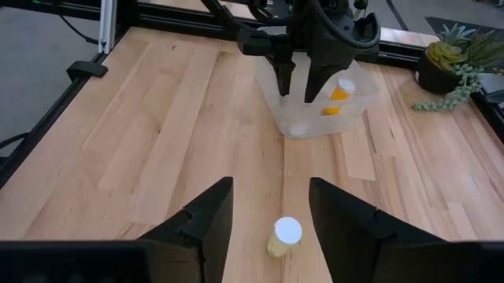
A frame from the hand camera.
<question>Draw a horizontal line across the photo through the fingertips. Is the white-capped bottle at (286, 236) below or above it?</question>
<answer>Below</answer>
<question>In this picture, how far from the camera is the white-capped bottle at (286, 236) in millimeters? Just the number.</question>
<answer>238</answer>
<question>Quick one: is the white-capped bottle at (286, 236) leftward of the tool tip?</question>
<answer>No</answer>
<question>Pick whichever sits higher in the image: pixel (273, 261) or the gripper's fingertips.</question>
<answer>The gripper's fingertips</answer>
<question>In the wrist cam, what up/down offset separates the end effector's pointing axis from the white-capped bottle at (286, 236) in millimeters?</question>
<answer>down 109</answer>
